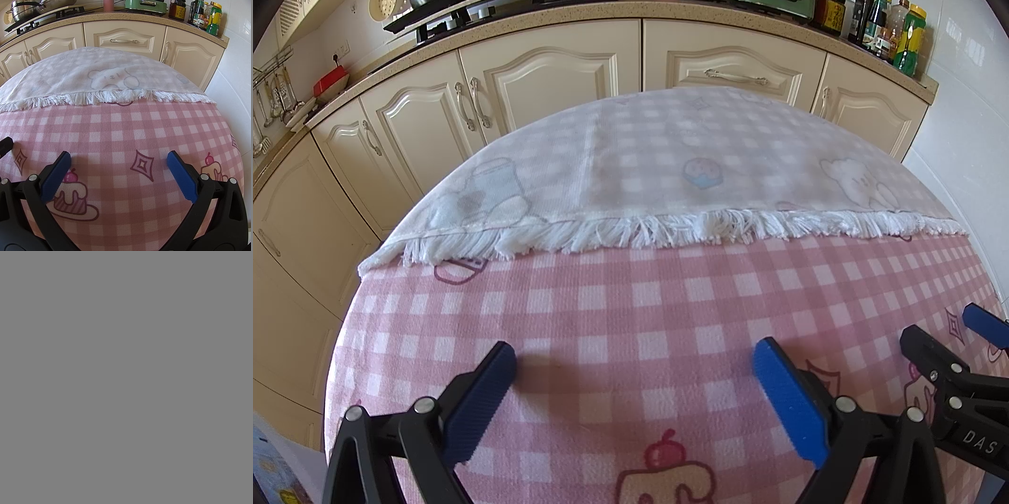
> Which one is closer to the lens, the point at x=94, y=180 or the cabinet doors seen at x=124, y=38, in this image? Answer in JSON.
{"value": "point at x=94, y=180"}
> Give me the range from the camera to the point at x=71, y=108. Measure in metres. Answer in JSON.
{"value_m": 0.142}
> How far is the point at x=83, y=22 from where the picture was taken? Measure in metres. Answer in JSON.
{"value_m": 0.376}
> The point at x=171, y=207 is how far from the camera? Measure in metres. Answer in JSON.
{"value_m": 0.087}
